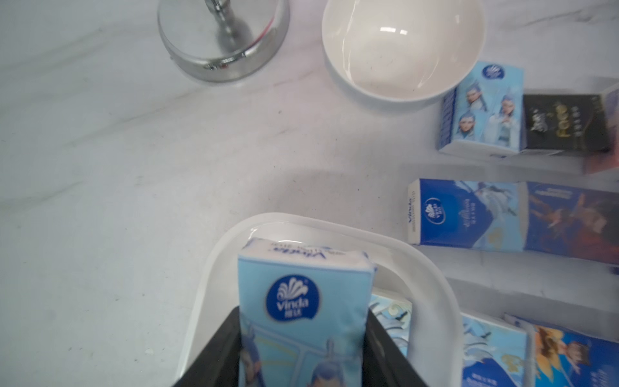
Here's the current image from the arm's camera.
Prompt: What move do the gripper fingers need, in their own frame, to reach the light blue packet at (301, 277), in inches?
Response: Left 0.0 inches / up 1.3 inches / back 0.4 inches

